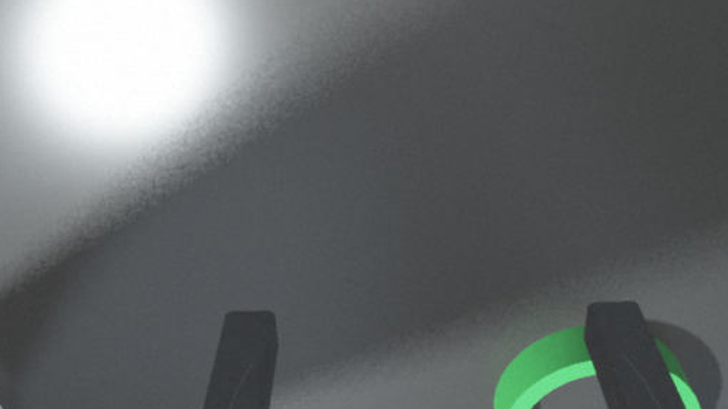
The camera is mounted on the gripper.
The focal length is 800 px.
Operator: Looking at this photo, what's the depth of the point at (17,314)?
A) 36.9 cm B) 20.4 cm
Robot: A
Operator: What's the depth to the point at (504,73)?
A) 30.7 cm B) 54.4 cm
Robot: A
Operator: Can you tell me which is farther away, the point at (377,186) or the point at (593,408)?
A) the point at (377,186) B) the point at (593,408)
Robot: B
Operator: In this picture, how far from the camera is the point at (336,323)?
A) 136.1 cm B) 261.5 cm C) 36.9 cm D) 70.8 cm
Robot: C
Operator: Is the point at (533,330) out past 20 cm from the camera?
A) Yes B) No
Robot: A
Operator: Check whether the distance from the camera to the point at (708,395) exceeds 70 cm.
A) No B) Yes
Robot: A
